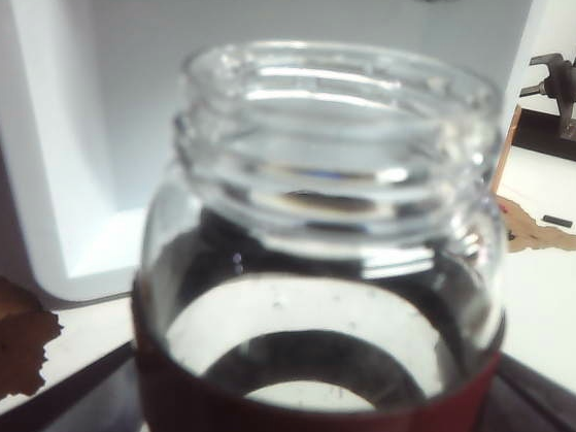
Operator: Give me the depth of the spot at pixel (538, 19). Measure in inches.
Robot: The spot at pixel (538, 19) sits about 9.0 inches away.
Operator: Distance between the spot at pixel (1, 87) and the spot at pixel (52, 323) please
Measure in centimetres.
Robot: That's roughly 11.8 centimetres.
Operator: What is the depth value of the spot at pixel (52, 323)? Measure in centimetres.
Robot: Depth: 22.8 centimetres.
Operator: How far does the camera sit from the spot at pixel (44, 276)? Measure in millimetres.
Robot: Estimated at 206 millimetres.
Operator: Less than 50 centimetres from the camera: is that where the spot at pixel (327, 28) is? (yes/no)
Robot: yes
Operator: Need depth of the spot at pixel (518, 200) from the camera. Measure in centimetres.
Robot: Close to 34.8 centimetres.
